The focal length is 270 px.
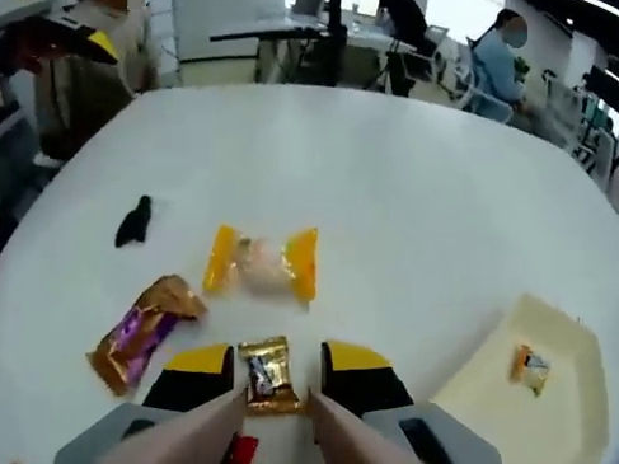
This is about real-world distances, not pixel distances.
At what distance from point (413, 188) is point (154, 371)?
0.268 metres

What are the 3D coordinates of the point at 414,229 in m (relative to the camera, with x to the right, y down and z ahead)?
(0.091, -0.001, 0.219)

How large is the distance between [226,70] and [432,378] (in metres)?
3.956

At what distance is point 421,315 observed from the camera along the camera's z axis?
6.48 inches

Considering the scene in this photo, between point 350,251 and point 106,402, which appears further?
point 350,251

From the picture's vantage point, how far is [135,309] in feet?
0.390

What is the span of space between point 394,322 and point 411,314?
0.014m

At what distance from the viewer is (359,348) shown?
0.099 meters

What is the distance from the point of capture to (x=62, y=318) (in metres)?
0.122

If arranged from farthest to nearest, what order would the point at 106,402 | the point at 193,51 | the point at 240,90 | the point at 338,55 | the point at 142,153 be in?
the point at 193,51
the point at 338,55
the point at 240,90
the point at 142,153
the point at 106,402

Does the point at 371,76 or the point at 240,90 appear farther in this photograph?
the point at 371,76

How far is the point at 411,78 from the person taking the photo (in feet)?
6.133

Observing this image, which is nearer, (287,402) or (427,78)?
(287,402)

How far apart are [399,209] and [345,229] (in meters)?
0.062

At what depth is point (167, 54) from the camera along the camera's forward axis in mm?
2490

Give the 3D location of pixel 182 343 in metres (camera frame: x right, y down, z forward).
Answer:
(-0.072, 0.066, 0.134)

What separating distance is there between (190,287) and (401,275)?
0.477ft

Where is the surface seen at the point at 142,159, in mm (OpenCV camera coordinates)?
(-186, -81, 254)

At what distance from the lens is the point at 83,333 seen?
0.395 ft

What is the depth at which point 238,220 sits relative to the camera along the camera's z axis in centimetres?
20.6

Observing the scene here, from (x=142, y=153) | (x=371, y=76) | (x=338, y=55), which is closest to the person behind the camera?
(x=142, y=153)

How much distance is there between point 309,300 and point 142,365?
10.8cm

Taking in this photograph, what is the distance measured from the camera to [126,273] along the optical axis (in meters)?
0.158
